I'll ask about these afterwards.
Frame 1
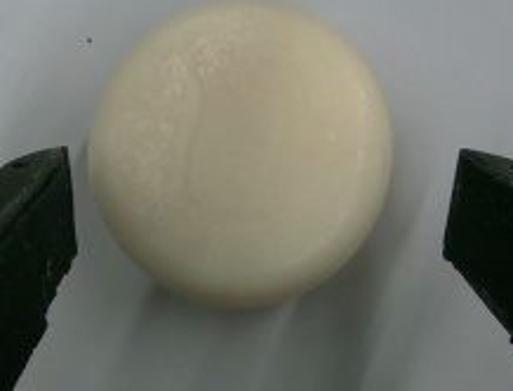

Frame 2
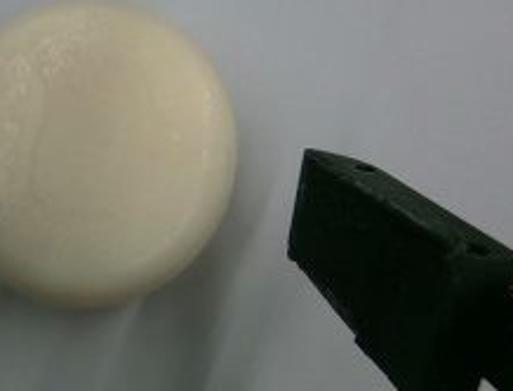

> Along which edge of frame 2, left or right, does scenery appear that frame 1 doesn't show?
Right
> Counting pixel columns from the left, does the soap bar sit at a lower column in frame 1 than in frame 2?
No
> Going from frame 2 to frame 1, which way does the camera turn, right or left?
Left
